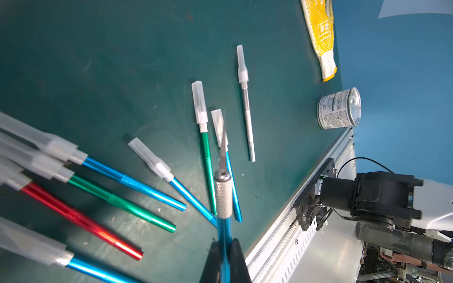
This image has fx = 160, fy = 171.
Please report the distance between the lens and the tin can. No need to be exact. roughly 326 mm
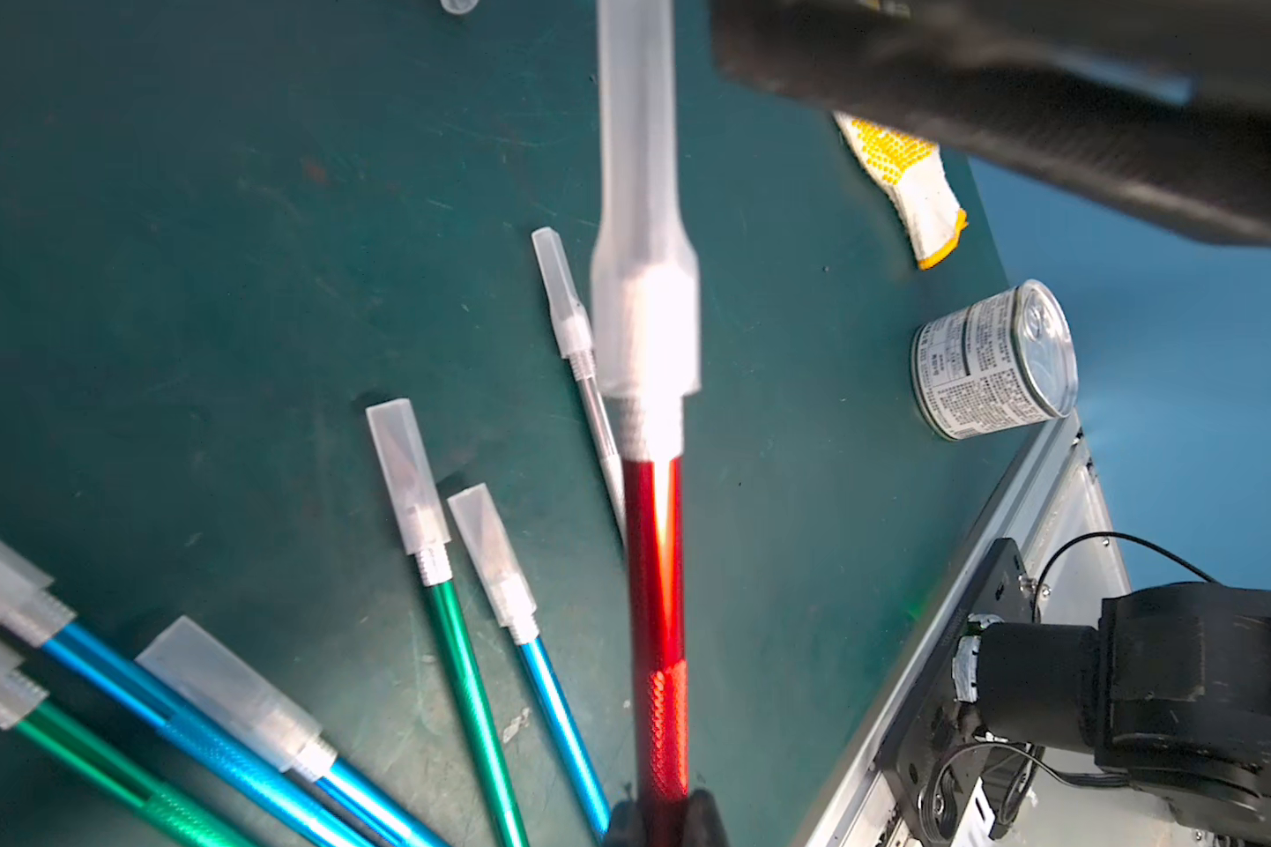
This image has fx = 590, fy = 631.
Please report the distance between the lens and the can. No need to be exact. roughly 324 mm
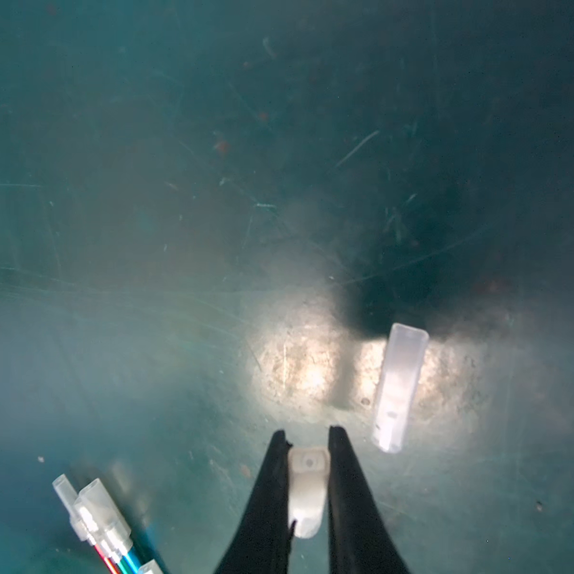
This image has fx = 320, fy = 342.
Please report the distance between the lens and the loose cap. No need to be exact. roughly 109 mm
